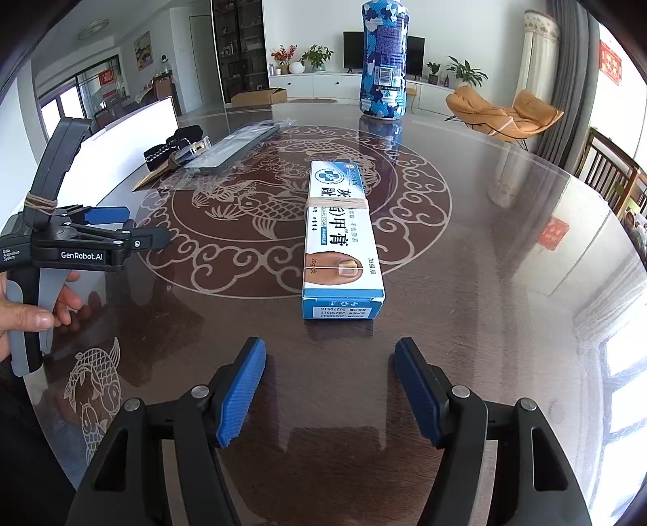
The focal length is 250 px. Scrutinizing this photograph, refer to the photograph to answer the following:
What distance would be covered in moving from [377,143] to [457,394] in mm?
318

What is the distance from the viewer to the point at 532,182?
0.858ft

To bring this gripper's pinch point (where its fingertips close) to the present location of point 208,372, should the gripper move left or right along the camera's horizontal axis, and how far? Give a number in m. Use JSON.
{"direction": "left", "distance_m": 0.066}

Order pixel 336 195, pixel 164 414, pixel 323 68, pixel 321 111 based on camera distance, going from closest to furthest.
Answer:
1. pixel 164 414
2. pixel 336 195
3. pixel 321 111
4. pixel 323 68

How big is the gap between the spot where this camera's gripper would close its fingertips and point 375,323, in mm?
27

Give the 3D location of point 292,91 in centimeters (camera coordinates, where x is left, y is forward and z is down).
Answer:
(43.1, 240.1, -227.5)

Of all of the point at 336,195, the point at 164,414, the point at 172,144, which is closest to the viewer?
the point at 164,414

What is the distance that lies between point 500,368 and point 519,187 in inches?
10.51

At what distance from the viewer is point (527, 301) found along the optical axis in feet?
0.451

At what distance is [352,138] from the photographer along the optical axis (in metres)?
0.307

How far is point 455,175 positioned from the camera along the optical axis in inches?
9.69

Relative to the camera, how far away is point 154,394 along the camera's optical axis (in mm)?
104

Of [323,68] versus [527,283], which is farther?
[323,68]

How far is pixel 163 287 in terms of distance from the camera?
0.152 meters

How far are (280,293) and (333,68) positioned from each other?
319.6cm

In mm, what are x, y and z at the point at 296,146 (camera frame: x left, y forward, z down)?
(41, 293, -172)

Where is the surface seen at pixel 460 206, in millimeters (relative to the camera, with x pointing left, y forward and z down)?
(-126, 205, -67)

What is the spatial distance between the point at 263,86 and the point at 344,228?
137.53 inches

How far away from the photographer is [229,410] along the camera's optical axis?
6.7 centimetres

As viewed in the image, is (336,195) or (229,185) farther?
(229,185)

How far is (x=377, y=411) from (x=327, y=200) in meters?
0.132

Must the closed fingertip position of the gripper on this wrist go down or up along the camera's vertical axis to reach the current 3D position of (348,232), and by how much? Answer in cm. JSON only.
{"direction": "up", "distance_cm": 6.2}

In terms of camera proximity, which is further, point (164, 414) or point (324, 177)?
point (324, 177)

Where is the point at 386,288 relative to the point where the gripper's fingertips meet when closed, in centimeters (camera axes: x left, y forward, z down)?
(-3.5, 1.9, -2.9)

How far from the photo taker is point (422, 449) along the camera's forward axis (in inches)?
3.53

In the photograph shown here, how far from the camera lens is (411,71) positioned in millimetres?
1903

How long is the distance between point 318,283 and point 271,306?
3.8cm
